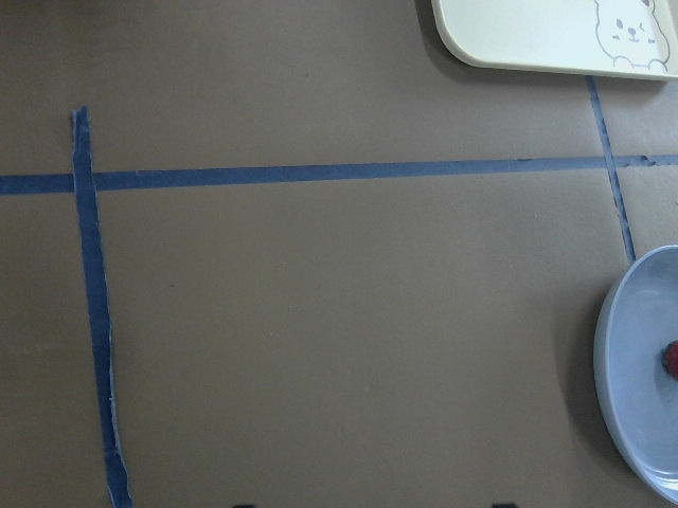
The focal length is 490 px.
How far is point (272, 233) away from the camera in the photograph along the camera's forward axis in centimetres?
28.8

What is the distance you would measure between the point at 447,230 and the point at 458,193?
3.0 cm

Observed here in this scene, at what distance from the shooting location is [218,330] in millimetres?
267

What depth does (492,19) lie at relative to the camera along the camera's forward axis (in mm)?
384

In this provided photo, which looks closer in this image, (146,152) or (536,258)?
(146,152)

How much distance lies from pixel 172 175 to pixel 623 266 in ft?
1.165

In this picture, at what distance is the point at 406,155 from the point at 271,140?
0.094 metres

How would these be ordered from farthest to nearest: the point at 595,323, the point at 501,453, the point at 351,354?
1. the point at 595,323
2. the point at 501,453
3. the point at 351,354

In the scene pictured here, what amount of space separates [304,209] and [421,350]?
117mm

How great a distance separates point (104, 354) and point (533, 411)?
0.276 meters

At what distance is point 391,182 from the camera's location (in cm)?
32.7

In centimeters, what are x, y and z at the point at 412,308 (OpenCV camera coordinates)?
(4.7, 3.3, 31.8)

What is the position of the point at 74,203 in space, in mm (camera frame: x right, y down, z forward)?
(-134, -27, 249)

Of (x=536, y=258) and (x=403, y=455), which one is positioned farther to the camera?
(x=536, y=258)

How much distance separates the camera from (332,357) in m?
0.290

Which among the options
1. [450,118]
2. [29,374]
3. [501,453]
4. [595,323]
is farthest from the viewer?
[595,323]

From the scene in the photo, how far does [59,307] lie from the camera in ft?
0.783

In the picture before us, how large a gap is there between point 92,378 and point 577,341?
327mm

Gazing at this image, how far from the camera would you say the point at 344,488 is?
0.920ft

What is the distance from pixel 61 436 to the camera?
0.756ft

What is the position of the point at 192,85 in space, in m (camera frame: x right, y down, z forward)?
(-0.085, -0.099, 0.283)

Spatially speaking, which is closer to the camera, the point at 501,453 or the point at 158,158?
the point at 158,158

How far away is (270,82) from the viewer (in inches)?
11.96
